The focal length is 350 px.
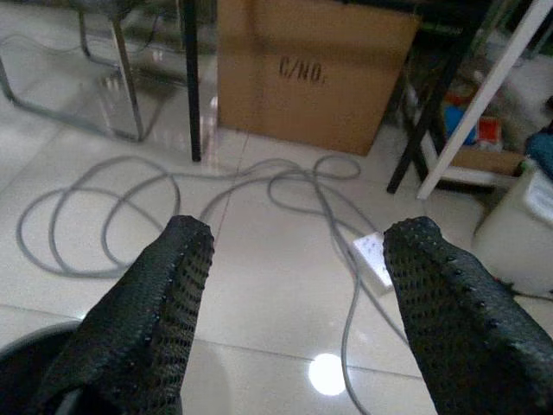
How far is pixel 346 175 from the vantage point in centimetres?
105.2

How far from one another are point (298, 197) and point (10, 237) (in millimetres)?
691

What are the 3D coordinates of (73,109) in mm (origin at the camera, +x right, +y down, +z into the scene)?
(-649, -295, 1106)

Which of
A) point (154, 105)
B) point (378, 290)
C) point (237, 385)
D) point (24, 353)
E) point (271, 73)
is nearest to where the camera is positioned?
point (24, 353)

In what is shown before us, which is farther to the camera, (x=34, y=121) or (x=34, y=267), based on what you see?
(x=34, y=121)

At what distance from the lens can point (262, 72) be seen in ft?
3.19

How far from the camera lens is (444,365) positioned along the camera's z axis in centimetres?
7.0

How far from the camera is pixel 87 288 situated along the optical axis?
2.401 ft

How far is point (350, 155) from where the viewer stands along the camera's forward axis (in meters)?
1.12

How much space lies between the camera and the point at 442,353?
70 millimetres

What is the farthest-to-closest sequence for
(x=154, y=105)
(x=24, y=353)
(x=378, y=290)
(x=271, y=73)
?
(x=154, y=105)
(x=271, y=73)
(x=378, y=290)
(x=24, y=353)

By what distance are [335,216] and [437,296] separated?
87.8cm

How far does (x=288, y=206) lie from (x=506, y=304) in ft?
2.90

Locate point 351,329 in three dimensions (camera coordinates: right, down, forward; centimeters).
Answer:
(15.5, 26.9, 74.1)

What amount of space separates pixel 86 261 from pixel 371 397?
65.2 centimetres

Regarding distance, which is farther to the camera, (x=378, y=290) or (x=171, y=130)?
(x=171, y=130)

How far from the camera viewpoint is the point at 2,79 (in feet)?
3.36

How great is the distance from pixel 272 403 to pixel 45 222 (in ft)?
2.14

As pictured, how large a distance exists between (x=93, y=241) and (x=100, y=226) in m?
0.04

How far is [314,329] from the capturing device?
28.84 inches

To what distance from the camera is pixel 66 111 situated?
1.09 meters

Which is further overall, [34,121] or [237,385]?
[34,121]

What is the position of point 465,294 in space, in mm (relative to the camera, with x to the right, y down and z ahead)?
(35, 17, 65)
